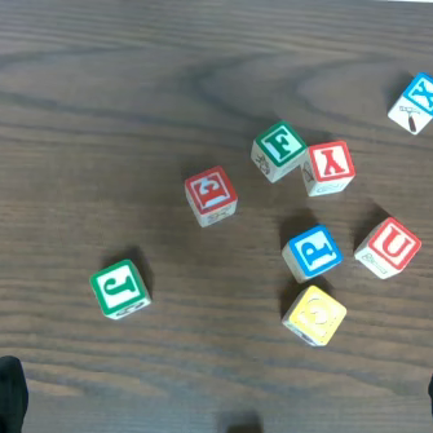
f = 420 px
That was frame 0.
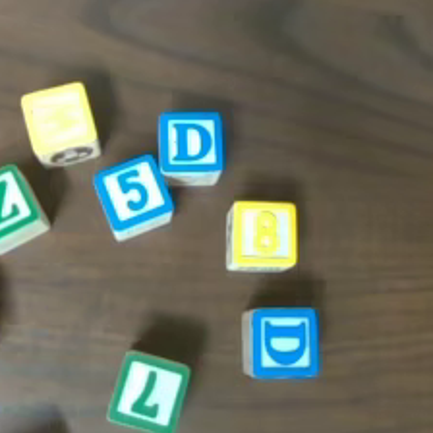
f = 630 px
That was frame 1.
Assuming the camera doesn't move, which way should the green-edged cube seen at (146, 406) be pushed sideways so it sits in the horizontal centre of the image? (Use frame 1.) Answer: right
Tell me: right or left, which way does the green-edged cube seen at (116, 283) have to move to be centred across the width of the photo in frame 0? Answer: right
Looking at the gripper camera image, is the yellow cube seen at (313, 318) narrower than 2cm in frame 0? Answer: no
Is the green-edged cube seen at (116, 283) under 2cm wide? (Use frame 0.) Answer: no
